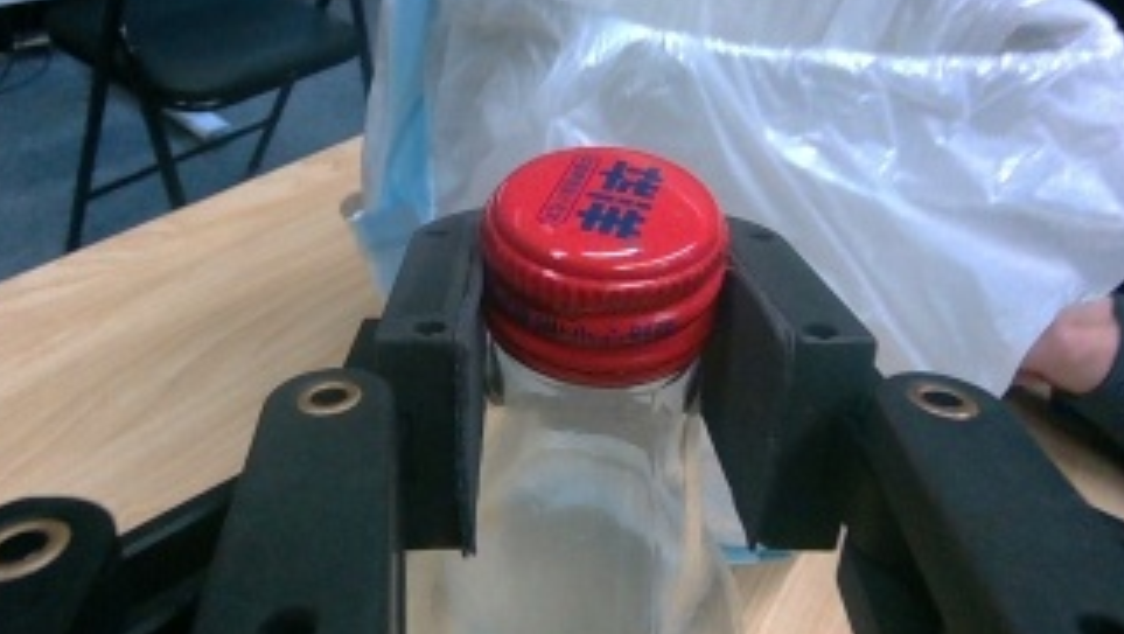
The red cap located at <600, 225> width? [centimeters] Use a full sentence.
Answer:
The real width of the red cap located at <600, 225> is roughly 2.8 cm.
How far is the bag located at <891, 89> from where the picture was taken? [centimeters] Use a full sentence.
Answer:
In camera coordinates, the bag located at <891, 89> has a depth of 17.7 cm.
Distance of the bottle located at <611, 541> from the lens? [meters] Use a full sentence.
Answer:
Along the camera's viewing axis, the bottle located at <611, 541> is 0.094 m out.
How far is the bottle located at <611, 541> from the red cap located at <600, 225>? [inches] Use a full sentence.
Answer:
Going straight from the bottle located at <611, 541> to the red cap located at <600, 225> covers 1.5 in.
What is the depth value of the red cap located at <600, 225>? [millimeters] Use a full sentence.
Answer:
In camera coordinates, the red cap located at <600, 225> has a depth of 92 mm.
